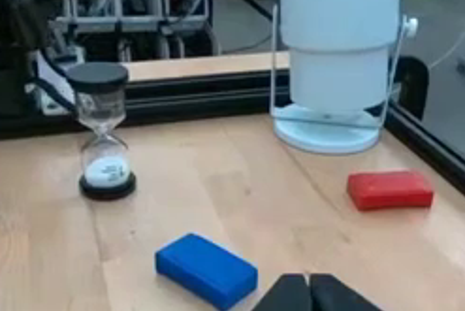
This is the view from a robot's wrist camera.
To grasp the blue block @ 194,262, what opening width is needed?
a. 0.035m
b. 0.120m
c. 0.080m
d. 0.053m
a
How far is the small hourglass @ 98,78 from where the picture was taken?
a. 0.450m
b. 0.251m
a
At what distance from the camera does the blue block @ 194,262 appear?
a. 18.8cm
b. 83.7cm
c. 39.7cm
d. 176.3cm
c
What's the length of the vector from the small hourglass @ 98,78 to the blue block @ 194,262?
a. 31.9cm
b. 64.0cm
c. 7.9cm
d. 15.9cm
d
